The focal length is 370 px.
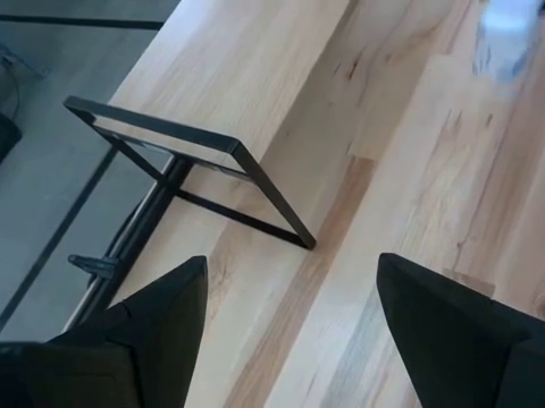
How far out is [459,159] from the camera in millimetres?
360

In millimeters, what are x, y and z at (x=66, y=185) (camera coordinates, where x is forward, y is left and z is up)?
(2037, 1172, 107)

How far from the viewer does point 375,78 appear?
17.28 inches

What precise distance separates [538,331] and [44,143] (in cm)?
273.4

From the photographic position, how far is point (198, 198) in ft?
1.478

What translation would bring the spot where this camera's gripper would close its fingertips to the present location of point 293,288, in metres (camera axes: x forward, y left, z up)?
(0.251, -0.014, -0.063)

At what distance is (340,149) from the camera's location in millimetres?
412

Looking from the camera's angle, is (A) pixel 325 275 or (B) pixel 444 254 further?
(A) pixel 325 275

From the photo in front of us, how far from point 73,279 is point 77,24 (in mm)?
2177

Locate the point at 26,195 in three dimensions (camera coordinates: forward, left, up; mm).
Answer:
(2133, 1475, 51)

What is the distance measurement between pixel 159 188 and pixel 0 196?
236.1cm

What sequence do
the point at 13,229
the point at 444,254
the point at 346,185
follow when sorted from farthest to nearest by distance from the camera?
the point at 13,229 → the point at 346,185 → the point at 444,254

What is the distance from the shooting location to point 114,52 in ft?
7.938

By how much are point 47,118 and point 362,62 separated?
2.581 m

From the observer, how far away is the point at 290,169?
42.3 centimetres

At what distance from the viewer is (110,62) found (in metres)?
2.380

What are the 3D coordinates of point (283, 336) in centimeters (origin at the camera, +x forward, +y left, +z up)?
(34.4, -1.0, -12.4)

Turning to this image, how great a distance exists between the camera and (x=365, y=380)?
0.305m

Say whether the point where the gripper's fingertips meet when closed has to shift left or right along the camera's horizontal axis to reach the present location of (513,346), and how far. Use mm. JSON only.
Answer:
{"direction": "right", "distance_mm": 32}

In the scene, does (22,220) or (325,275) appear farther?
(22,220)

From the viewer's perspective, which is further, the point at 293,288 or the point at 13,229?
the point at 13,229

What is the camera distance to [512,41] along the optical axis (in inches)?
11.34

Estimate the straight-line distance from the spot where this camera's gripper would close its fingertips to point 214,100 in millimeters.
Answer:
222

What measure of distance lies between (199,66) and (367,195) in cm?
20.4

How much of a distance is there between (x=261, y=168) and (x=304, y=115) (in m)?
0.227

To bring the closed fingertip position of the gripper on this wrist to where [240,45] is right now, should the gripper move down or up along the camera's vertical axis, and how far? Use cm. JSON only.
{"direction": "up", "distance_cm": 15.7}

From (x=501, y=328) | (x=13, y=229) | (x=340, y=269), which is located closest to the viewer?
(x=501, y=328)
